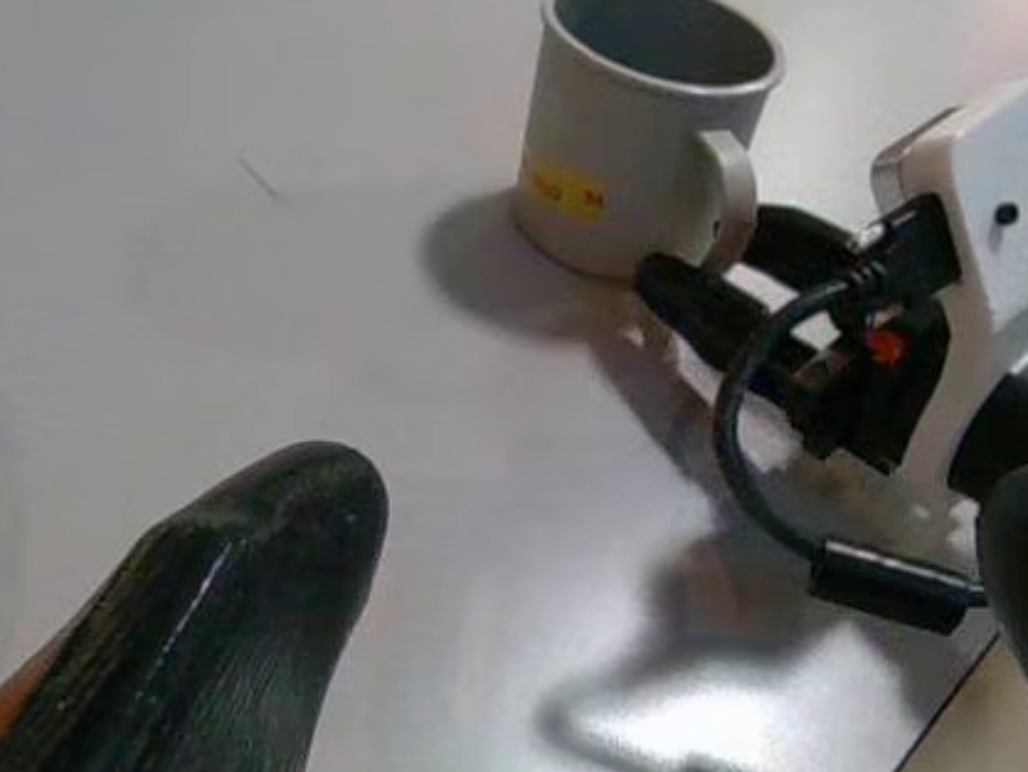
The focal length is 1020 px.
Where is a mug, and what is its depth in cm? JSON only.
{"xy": [637, 124], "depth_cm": 31.1}
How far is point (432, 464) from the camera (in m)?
0.29
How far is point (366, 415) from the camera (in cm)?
29.5
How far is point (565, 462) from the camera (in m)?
0.29
